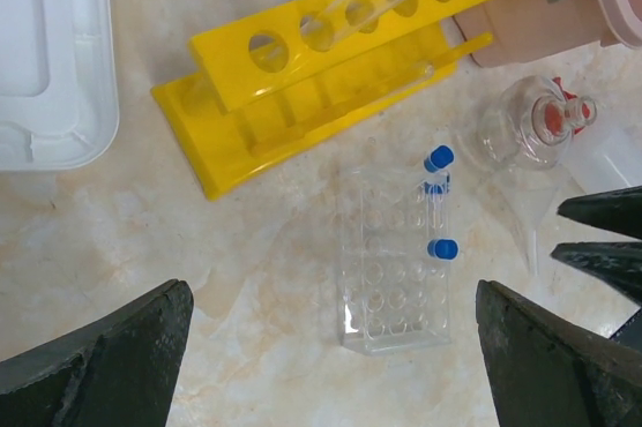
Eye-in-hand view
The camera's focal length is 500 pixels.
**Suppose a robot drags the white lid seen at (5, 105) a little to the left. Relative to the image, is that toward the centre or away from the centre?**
away from the centre

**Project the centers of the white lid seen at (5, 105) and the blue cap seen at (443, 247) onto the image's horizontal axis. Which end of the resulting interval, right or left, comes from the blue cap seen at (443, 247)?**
right

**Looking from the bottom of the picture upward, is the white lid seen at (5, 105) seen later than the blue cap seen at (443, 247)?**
yes

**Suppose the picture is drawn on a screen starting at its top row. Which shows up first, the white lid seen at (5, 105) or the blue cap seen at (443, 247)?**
the white lid

